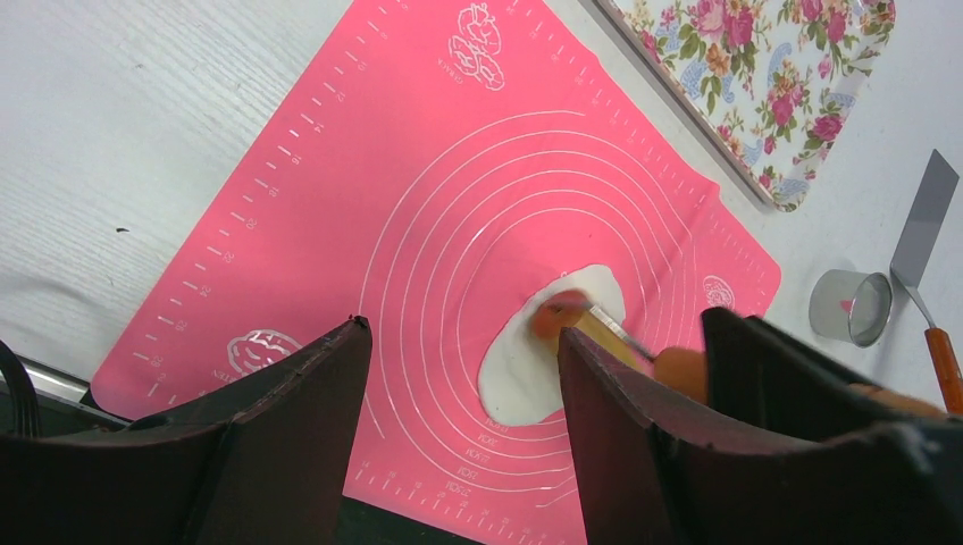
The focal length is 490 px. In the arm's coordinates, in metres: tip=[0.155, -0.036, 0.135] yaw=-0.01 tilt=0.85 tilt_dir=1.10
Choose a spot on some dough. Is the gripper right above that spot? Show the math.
Dough: pixel (519, 392)
Where the gripper would land: (361, 276)
Error right in the image ≈ 0.100 m
Error up in the image ≈ -0.082 m
Image right, in the arm's axes = (cos(yaw), sin(yaw)) = (cos(-0.01), sin(-0.01)) = (1.000, -0.010)
Image up, in the arm's axes = (-sin(yaw), cos(yaw)) = (0.010, 1.000)
Move = error right × image right + error up × image up = 0.100 × (1.000, -0.010) + (-0.082) × (0.010, 1.000) = (0.099, -0.083) m
New position = tip + move = (0.155, -0.036) + (0.099, -0.083) = (0.254, -0.119) m
Distance to move = √(0.099² + (-0.083)²) = 0.129 m
Lined up (within 0.02 m)? 0.129 ≥ 0.02, so no
